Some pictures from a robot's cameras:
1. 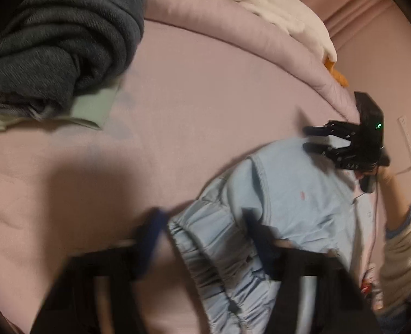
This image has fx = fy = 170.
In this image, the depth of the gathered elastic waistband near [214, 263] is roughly 94 millimetres.
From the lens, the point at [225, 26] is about 211 millimetres away.
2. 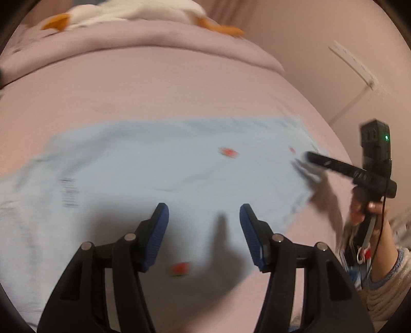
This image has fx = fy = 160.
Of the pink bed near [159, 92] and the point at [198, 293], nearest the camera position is the point at [198, 293].
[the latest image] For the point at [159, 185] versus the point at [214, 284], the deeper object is the point at [159, 185].
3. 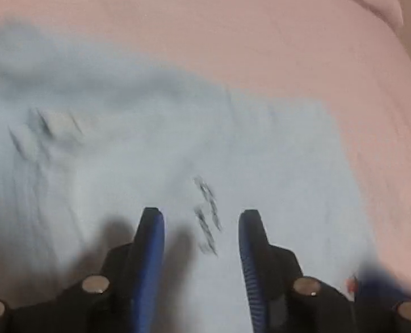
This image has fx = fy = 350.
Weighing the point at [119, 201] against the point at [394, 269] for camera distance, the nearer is the point at [119, 201].
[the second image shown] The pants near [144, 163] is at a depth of 152 millimetres.
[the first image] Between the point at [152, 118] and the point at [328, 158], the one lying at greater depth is the point at [328, 158].
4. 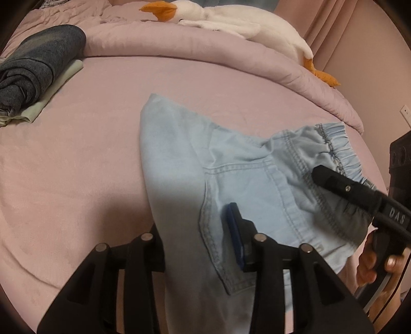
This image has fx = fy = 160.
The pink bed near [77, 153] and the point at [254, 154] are 182 millimetres apart.
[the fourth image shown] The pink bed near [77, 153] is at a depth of 119 millimetres.
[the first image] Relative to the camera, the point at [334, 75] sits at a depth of 539 millimetres.
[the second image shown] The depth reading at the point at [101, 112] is 168 millimetres.
